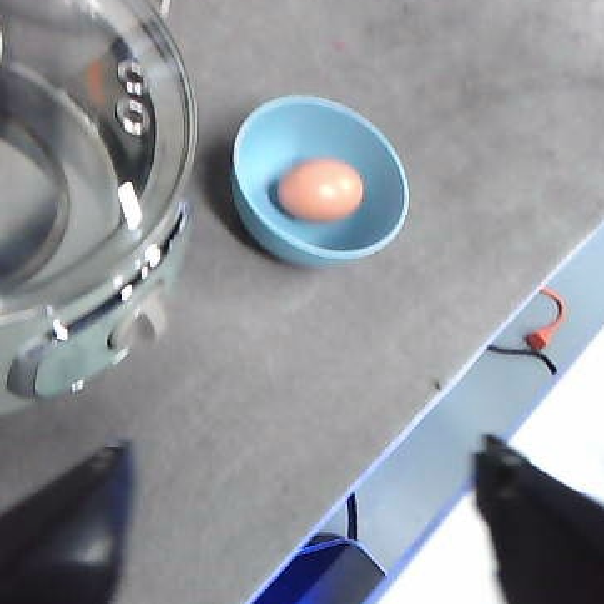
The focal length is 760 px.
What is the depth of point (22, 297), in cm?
31.3
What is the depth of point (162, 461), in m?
0.429
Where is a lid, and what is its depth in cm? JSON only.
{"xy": [22, 142], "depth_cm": 44.2}
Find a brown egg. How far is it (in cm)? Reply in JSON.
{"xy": [319, 191], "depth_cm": 48.1}
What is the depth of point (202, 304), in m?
0.476
